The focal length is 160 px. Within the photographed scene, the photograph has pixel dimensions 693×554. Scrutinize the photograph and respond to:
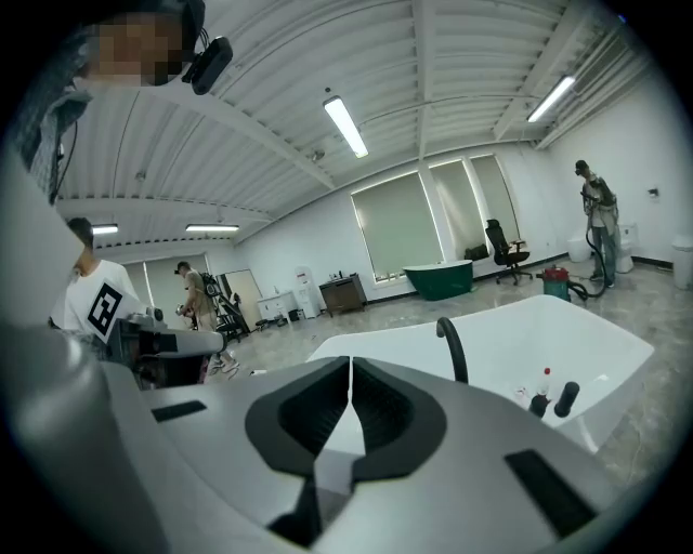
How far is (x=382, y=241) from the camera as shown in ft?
13.717

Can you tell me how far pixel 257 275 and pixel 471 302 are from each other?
20.550 feet

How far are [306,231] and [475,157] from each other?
16.405ft

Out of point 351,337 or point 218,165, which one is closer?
point 351,337

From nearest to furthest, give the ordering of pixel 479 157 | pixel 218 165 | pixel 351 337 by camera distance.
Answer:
pixel 351 337, pixel 218 165, pixel 479 157

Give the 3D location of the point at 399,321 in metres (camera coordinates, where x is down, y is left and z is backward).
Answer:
(0.835, -0.900, -2.793)

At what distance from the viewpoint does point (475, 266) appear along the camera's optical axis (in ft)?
10.847

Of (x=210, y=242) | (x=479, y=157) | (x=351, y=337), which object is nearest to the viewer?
(x=351, y=337)

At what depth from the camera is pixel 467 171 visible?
10.264 feet

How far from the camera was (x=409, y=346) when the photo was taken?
1.052 meters

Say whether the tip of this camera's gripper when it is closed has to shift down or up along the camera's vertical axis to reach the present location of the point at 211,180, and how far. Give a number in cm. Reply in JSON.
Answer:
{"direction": "up", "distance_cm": 179.2}

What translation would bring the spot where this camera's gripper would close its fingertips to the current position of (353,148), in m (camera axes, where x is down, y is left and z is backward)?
(-2.086, -0.084, -2.124)

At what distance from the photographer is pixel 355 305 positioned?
12.951 ft

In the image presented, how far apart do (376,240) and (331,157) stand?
2.269 metres

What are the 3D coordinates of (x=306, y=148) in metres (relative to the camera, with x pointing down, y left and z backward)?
(-2.282, 0.751, -2.456)

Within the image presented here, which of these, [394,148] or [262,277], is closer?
[394,148]

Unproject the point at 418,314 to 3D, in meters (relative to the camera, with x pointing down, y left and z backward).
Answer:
(0.722, -1.291, -2.843)

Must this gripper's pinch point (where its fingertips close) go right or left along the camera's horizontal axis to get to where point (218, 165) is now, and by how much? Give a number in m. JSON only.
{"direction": "left", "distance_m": 2.153}

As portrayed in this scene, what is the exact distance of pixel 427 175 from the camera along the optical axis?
3475mm

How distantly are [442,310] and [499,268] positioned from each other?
212.3 centimetres

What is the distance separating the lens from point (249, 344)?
139.52 inches

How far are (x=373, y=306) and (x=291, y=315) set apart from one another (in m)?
2.486

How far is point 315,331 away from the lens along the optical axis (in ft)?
11.358

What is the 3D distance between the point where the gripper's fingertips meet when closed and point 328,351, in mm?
1140

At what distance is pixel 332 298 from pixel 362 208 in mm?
2500

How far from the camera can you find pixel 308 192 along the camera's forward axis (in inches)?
160.16
